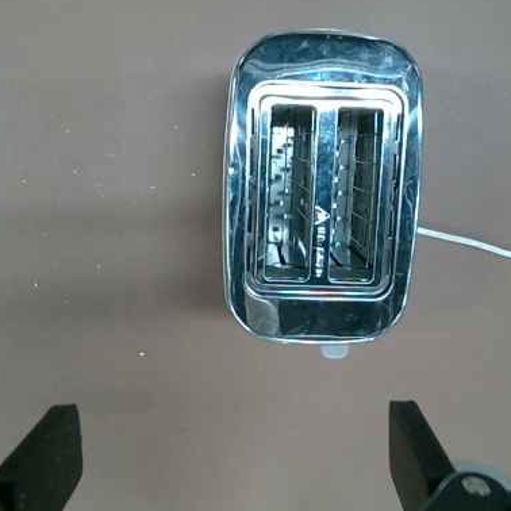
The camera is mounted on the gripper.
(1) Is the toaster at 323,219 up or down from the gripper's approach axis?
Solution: The gripper should go up.
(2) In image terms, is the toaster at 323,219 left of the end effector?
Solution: No.
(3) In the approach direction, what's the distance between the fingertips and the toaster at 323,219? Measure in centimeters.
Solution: 25.8 cm more.
